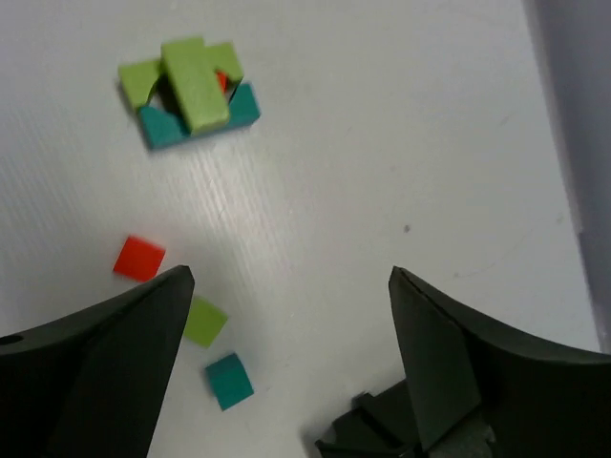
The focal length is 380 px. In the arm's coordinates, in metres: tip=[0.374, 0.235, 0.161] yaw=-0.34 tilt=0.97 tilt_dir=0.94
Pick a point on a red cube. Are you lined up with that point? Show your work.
Red cube: at (140, 257)
Spot straight below the gripper: (223, 259)
Error right in the image ~ -0.057 m
Error up in the image ~ 0.003 m
Image right, in the arm's axes = (cos(yaw), sin(yaw)) = (cos(-0.34), sin(-0.34)) = (0.943, -0.333)
Image up, in the arm's axes = (-sin(yaw), cos(yaw)) = (0.333, 0.943)
Move = error right * image right + error up * image up = -0.057 * (0.943, -0.333) + 0.003 * (0.333, 0.943) = (-0.053, 0.022) m
New position = tip + move = (0.374, 0.235) + (-0.053, 0.022) = (0.321, 0.257) m
Length of the move = sqrt((-0.053)**2 + 0.022**2) = 0.057 m
Lined up (within 0.02 m)? 0.057 >= 0.02, so no
